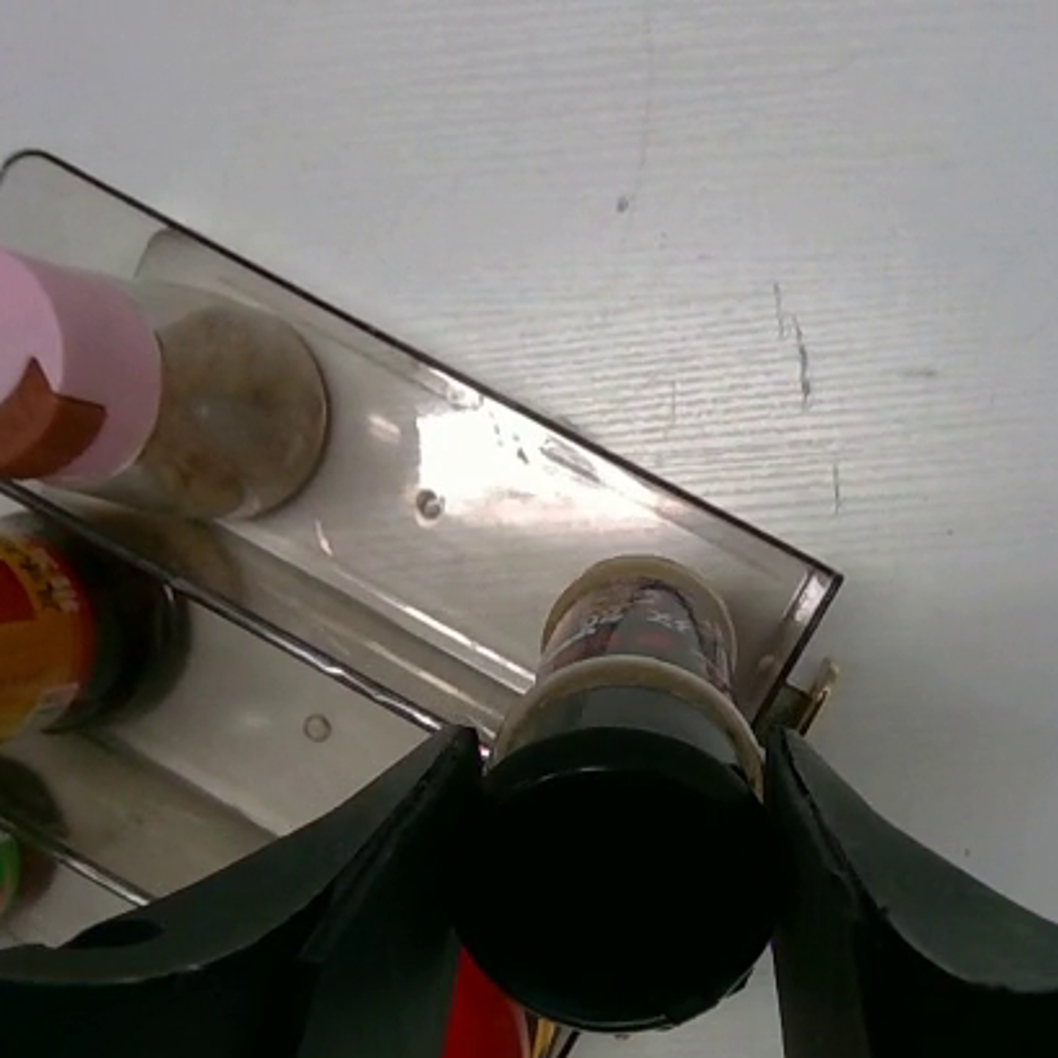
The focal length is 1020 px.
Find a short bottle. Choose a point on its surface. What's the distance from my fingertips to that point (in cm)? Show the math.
Where the fingertips would meet: pixel (623, 749), depth ~ 14.9 cm
Short bottle: pixel (143, 394), depth ~ 21.6 cm
Forward = object depth - fingertip depth = 21.6 - 14.9 = 6.7 cm
Right of the fingertips ~ -10.6 cm
Down from the fingertips ~ -6.9 cm
Straight-line distance = sqrt(forward**2 + right**2 + down**2) = sqrt(6.7**2 + (-10.6)**2 + (-6.9)**2) = 14.3 cm
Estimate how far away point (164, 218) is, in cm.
29.8
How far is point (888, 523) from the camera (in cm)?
29.1
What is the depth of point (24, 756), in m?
0.322
